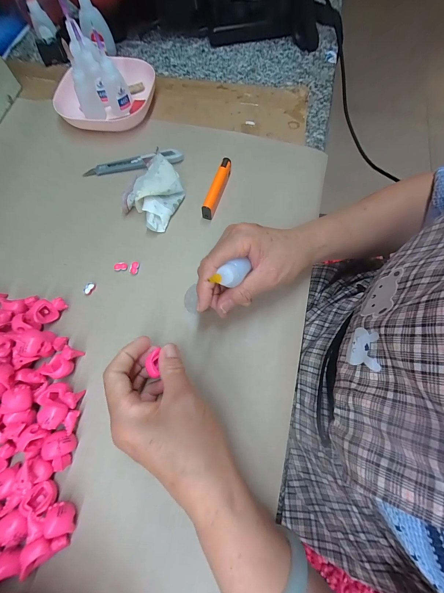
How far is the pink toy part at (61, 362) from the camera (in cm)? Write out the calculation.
Edge pixels: (47, 376), (80, 351)
True size: about 4.2 cm
Apparent size = sqrt((80 - 47)^2 + (376 - 351)^2) = 41 px
Focal length: about 250 px
Distance = focal length * true size / apparent size = 250 * 4.2 / 41 = 25.6 cm
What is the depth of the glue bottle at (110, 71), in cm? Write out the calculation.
Edge pixels: (94, 29), (120, 117)
True size: about 12.4 cm
Apparent size = sqrt((120 - 94)^2 + (117 - 29)^2) = 92 px
Distance = focal length * true size / apparent size = 250 * 12.4 / 92 = 33.7 cm
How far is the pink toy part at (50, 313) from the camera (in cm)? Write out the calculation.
Edge pixels: (29, 309), (66, 308)
True size: about 4.0 cm
Apparent size = sqrt((66 - 29)^2 + (309 - 308)^2) = 37 px
Distance = focal length * true size / apparent size = 250 * 4.0 / 37 = 27.0 cm
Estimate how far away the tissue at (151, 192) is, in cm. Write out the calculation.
Edge pixels: (161, 153), (127, 211)
True size: about 8.4 cm
Apparent size = sqrt((161 - 127)^2 + (211 - 153)^2) = 67 px
Distance = focal length * true size / apparent size = 250 * 8.4 / 67 = 31.3 cm
